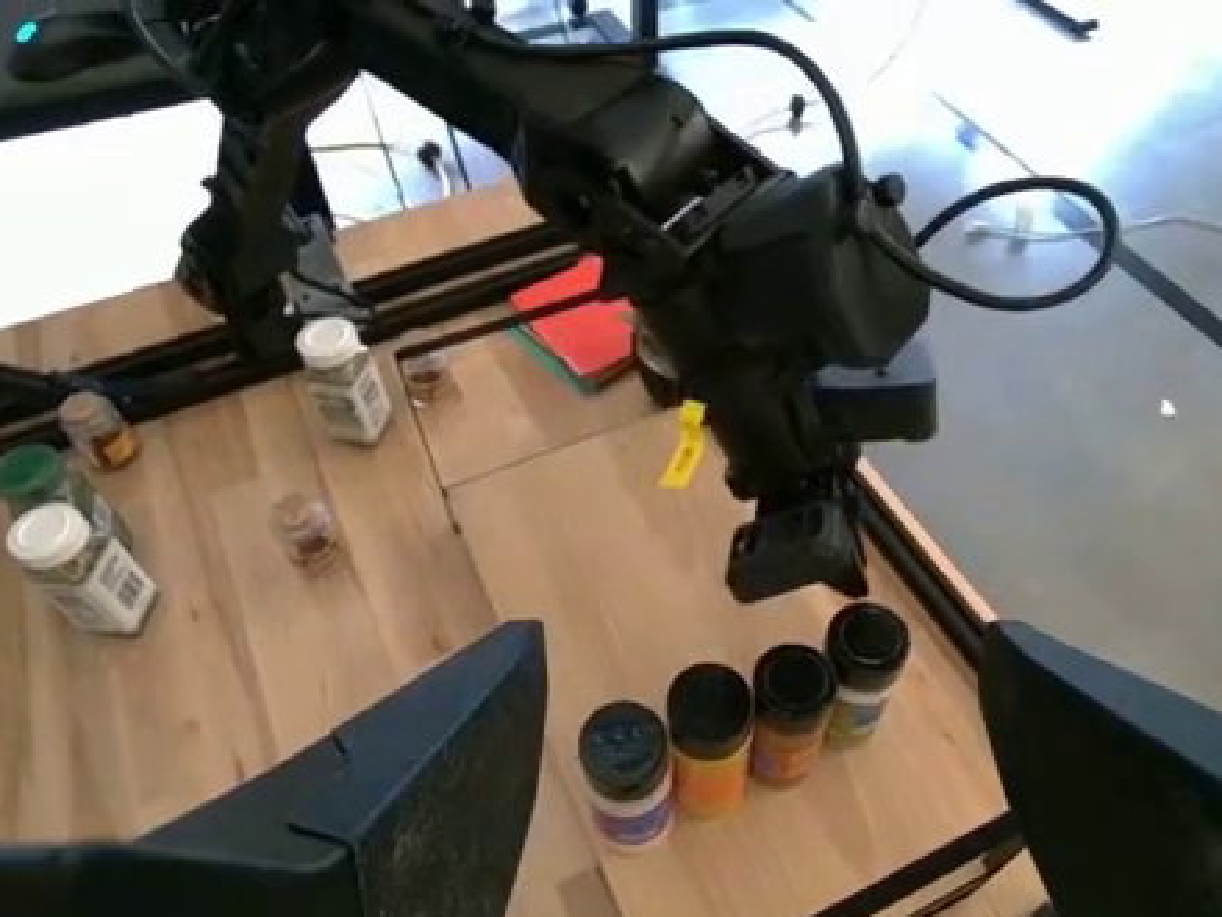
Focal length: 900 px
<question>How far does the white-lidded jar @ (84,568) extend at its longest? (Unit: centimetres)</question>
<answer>About 11.1 centimetres.</answer>
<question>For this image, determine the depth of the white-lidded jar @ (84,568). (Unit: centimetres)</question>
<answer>About 58.8 centimetres.</answer>
